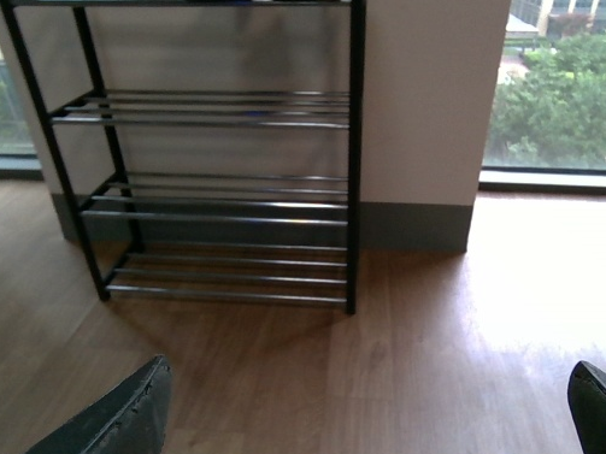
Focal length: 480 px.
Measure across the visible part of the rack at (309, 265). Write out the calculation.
Real size ~ 53.2 cm
Edge pixels: (46, 142), (360, 142)
Size in the image = 360 - 46 = 314 px
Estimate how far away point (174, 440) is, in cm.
66.7
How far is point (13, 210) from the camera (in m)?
1.25
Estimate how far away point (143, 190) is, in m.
1.09
